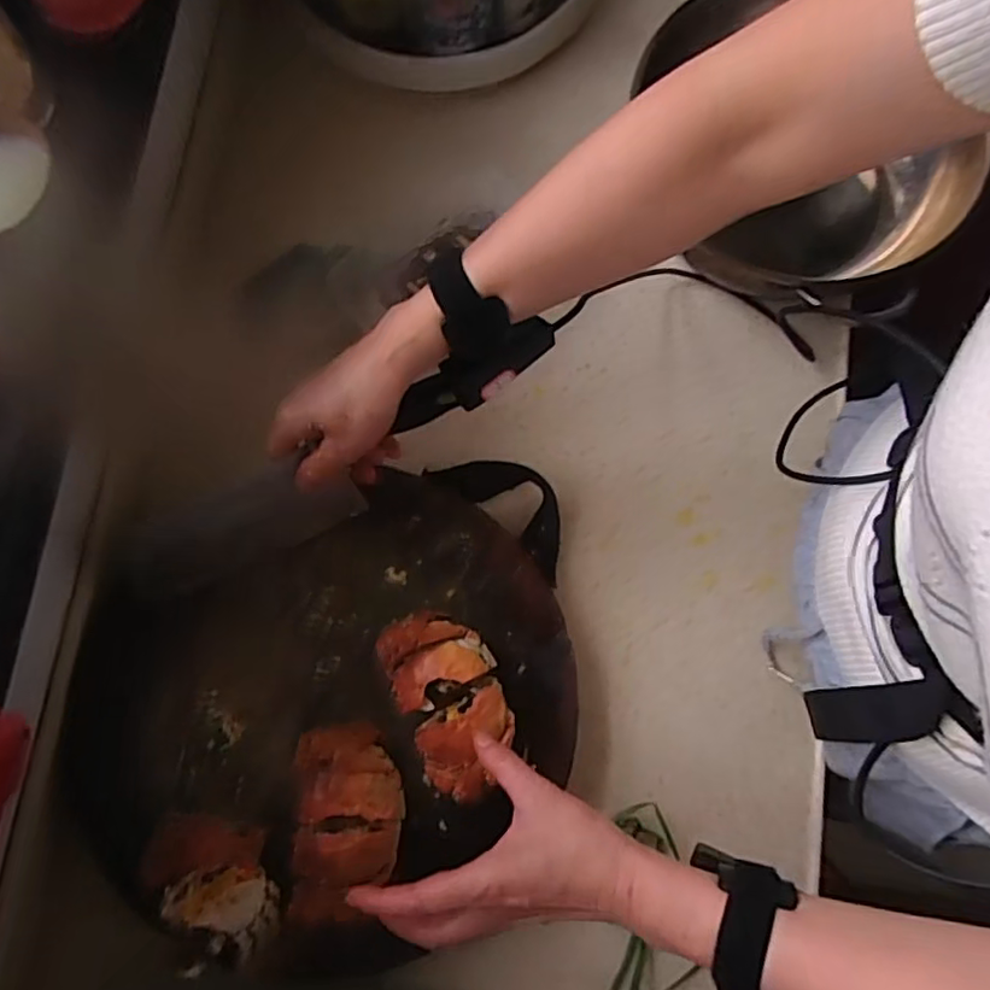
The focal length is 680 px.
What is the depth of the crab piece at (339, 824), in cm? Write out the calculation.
Edges: (350, 724), (341, 922)
True span ≈ 12.5 cm
Span in the image = sqrt((350 - 341)^2 + (922 - 724)^2) = 198 px
Distance = focal length * true span / span in the image = 680 * 12.5 / 198 = 42.9 cm
